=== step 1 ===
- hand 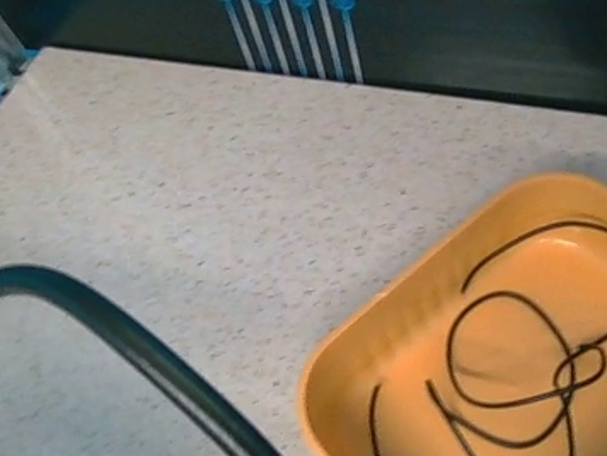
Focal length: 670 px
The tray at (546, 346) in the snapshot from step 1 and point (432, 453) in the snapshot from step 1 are 0.104 m apart.
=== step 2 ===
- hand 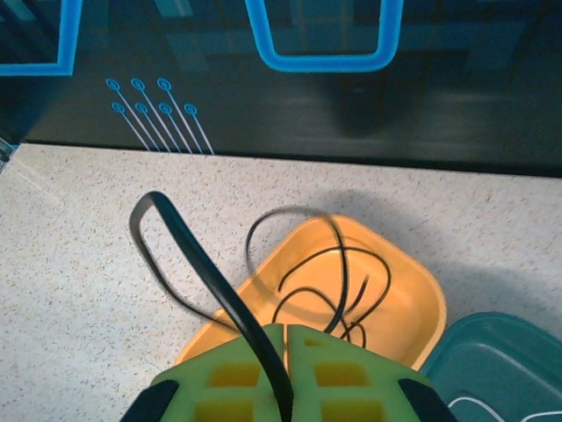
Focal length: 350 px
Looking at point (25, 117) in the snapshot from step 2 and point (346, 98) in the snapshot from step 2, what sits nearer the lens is point (346, 98) in the snapshot from step 2.
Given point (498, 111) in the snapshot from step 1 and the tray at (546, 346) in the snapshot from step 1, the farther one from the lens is point (498, 111) in the snapshot from step 1.
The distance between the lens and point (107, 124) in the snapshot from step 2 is 0.498 m.
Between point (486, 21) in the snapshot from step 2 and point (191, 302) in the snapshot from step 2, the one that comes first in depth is point (486, 21) in the snapshot from step 2.
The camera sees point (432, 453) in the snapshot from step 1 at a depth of 0.408 m.
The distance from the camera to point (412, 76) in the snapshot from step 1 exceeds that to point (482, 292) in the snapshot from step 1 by 0.115 m.
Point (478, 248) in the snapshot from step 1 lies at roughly 0.443 m from the camera.
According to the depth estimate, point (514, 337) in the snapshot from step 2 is 0.292 m from the camera.
